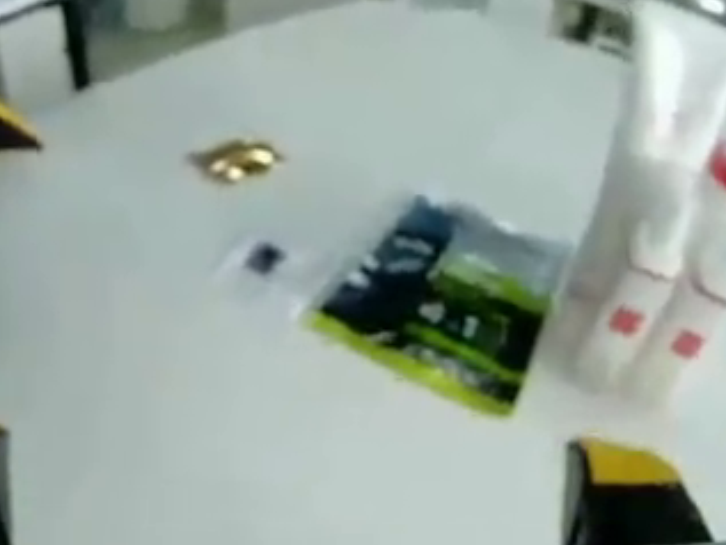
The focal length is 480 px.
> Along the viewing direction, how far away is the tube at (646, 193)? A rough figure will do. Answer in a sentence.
The tube at (646, 193) sits about 20 cm away.
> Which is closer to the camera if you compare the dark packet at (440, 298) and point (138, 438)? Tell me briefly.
Point (138, 438), I think.
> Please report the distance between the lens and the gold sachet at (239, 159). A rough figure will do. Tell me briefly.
Somewhere near 39 cm.
